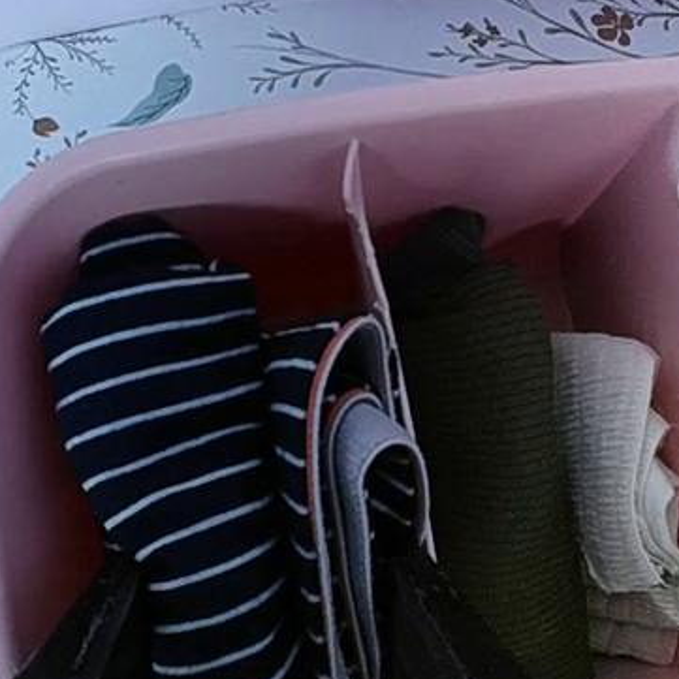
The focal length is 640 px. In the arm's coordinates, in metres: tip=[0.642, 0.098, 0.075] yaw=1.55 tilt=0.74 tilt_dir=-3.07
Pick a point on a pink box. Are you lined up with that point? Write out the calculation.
Pink box: pixel (219, 162)
Going straight down, the gripper lands at: (267, 578)
Error right in the picture ≈ -0.004 m
Error up in the picture ≈ 0.064 m
Picture right, in the arm's axes = (cos(yaw), sin(yaw)) = (cos(1.55), sin(1.55)) = (0.021, 1.000)
Picture up, in the arm's axes = (-sin(yaw), cos(yaw)) = (-1.000, 0.021)
Move = error right * picture right + error up * picture up = -0.004 * (0.021, 1.000) + 0.064 * (-1.000, 0.021) = (-0.064, -0.003) m
Goal = tip + move = (0.642, 0.098) + (-0.064, -0.003) = (0.578, 0.095) m
Length of the move = sqrt((-0.064)^2 + (-0.003)^2) = 0.064 m
Lined up (within 0.02 m)? 0.064 >= 0.02, so no
